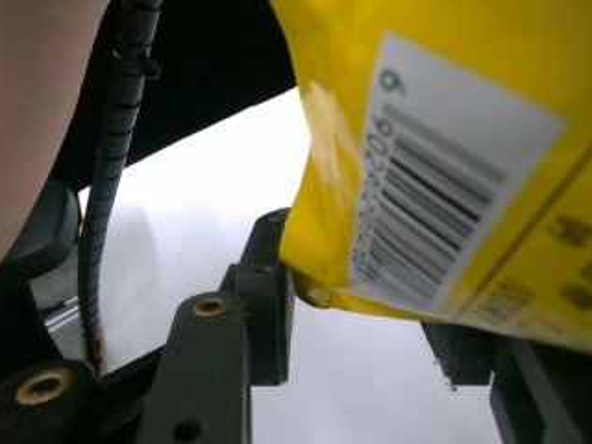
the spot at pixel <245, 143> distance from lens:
36.6 cm.
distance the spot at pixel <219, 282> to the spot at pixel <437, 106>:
24.2 cm.
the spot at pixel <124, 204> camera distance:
35.3 cm.
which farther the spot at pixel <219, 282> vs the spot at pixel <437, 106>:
The spot at pixel <219, 282>.
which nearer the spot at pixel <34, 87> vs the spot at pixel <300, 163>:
The spot at pixel <34, 87>.
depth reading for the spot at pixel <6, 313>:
27.9 cm.
